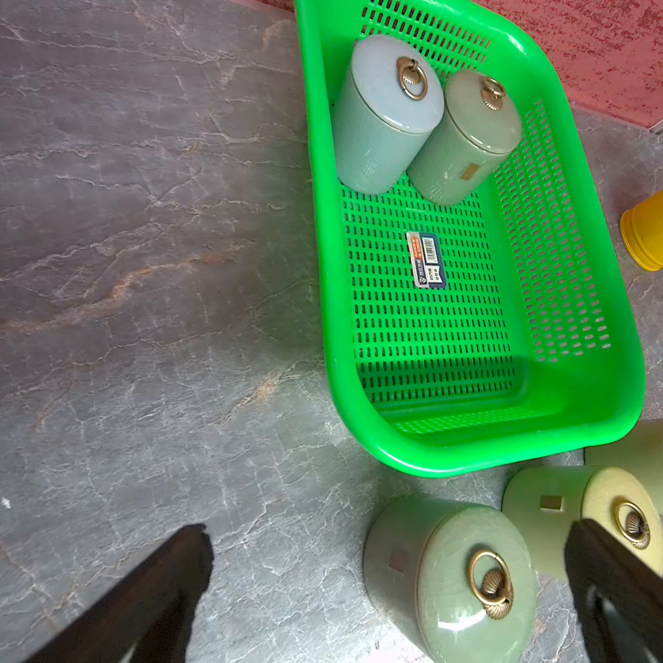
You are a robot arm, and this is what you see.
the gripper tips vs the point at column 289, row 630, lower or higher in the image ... higher
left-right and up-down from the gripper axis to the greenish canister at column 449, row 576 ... 3.2 centimetres to the right and 10.8 centimetres down
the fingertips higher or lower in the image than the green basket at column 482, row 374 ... lower
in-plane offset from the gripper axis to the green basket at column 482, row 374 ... 9.0 centimetres to the right and 10.6 centimetres down
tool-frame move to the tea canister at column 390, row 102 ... 0.2 centimetres to the right, 10.4 centimetres up and 24.8 centimetres forward
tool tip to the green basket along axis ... 23.3 centimetres
